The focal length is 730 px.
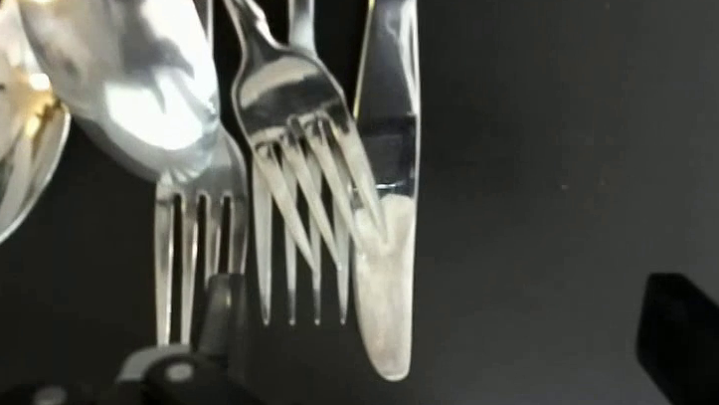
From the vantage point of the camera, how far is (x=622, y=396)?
0.754 feet

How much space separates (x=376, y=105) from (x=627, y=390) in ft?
0.395

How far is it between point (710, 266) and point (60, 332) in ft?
0.619

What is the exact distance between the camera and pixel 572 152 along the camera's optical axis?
0.663 feet

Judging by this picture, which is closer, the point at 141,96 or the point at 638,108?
the point at 141,96

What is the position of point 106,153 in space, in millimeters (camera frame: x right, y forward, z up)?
(-65, 185, 13)

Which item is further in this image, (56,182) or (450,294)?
(450,294)

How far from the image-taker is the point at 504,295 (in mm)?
214

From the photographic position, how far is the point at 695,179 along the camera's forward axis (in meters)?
0.208

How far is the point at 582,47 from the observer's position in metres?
0.193

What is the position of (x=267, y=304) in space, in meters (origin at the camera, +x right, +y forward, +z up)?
(-0.027, 0.207, -0.029)

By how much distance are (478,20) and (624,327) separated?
10.2 centimetres

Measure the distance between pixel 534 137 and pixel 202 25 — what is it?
0.091 meters

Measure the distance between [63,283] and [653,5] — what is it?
0.173 meters

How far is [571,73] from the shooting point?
19.5 centimetres

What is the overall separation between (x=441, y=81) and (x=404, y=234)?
0.043 m

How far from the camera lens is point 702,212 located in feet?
0.694

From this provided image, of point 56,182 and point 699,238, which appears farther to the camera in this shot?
point 699,238

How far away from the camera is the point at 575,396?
228 millimetres

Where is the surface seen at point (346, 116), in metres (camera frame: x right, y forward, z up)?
(-0.004, 0.192, 0.022)

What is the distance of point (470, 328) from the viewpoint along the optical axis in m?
0.217
